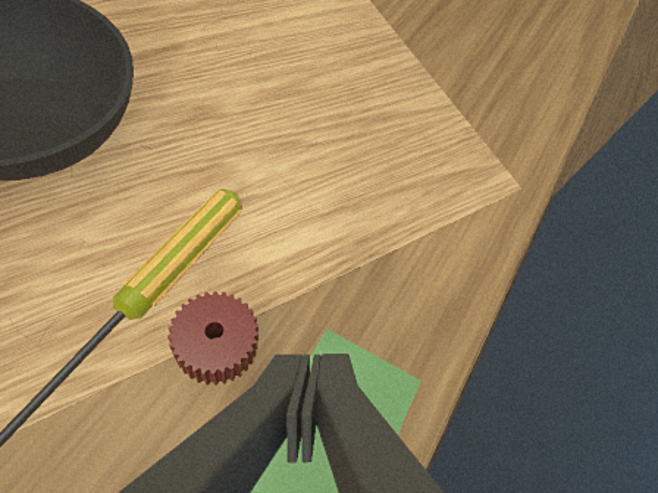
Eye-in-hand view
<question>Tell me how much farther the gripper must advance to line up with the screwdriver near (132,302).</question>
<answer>63 mm.</answer>
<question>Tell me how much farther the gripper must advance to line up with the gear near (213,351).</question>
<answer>51 mm.</answer>
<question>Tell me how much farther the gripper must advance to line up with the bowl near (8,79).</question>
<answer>128 mm.</answer>
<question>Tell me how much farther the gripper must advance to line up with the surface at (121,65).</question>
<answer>114 mm.</answer>
